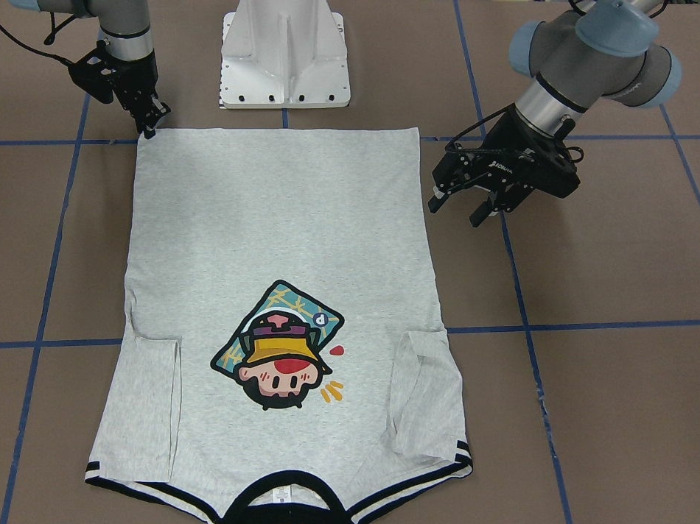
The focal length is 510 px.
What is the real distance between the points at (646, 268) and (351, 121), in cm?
61.5
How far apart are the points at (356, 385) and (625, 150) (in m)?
0.733
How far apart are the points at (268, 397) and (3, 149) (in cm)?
69.8
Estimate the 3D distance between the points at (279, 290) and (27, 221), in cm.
46.6
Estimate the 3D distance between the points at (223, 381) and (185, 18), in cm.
81.4
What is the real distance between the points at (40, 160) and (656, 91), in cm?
100.1
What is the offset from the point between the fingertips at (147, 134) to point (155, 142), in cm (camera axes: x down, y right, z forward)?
1.8, 2.0, -0.7
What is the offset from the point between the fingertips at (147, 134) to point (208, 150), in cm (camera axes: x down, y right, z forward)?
3.4, 12.1, -1.0
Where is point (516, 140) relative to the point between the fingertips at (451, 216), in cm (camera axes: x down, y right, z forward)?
-8.2, 4.9, -12.5
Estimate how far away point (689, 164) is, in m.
1.018
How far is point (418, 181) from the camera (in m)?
0.966
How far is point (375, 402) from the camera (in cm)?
79.3
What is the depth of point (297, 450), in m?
0.758
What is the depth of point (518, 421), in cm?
79.1
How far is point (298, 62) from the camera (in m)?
1.019
